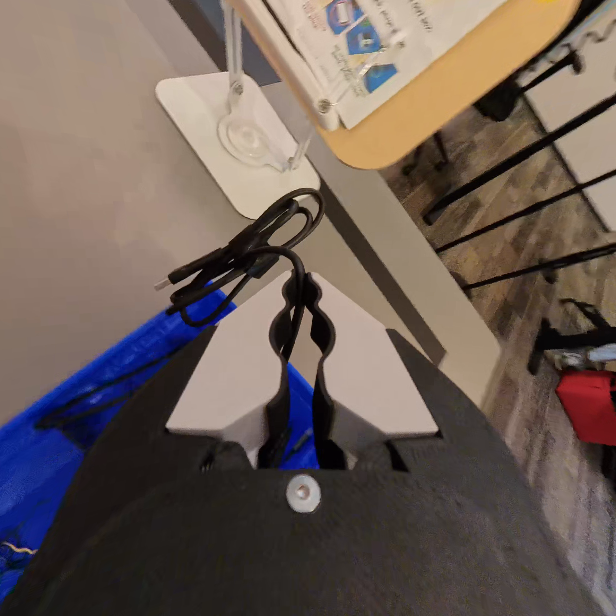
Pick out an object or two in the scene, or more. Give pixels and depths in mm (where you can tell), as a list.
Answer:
- cable [243,257]
- blue bin [77,419]: 207 mm
- white stand [221,120]: 394 mm
- grey table [59,149]: 294 mm

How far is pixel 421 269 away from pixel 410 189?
58.37 inches

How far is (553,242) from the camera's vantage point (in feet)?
8.959

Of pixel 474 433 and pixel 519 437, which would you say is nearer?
pixel 474 433

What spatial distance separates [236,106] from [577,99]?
4.290m

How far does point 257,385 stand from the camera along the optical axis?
0.244 ft

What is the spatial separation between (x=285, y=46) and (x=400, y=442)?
1.052ft

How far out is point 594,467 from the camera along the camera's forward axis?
2.103 metres

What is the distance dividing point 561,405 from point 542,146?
177.8 cm

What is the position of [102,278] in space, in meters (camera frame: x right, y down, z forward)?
(-0.217, -0.031, 0.288)

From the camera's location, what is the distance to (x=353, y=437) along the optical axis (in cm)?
7.0

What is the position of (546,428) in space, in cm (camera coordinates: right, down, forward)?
(157.7, 79.3, 190.7)

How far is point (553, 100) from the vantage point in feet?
10.014

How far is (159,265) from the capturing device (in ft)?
1.046

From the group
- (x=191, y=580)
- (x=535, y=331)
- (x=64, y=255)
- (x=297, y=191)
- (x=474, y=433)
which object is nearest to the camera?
(x=191, y=580)

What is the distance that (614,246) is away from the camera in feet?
3.961

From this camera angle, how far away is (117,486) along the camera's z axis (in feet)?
0.176
